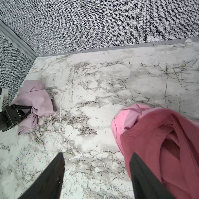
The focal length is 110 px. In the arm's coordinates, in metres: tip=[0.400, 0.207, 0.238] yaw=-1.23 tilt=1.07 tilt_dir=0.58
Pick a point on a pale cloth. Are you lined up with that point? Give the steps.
Pale cloth: pixel (36, 98)
Where the gripper would land, going straight down: (133, 164)
Error right in the image ≈ -0.341 m
Error up in the image ≈ 0.226 m
Image right, in the arm's axes = (cos(yaw), sin(yaw)) = (cos(-1.23), sin(-1.23)) = (0.334, -0.942)
Image up, in the arm's axes = (-sin(yaw), cos(yaw)) = (0.942, 0.334)
Move = error right · image right + error up · image up = -0.341 · (0.334, -0.942) + 0.226 · (0.942, 0.334) = (0.099, 0.397) m
Target = tip + move = (0.400, 0.207) + (0.099, 0.397) = (0.499, 0.604) m
Distance to move = √(0.099² + 0.397²) = 0.409 m
Lined up (within 0.02 m)? 0.409 ≥ 0.02, so no
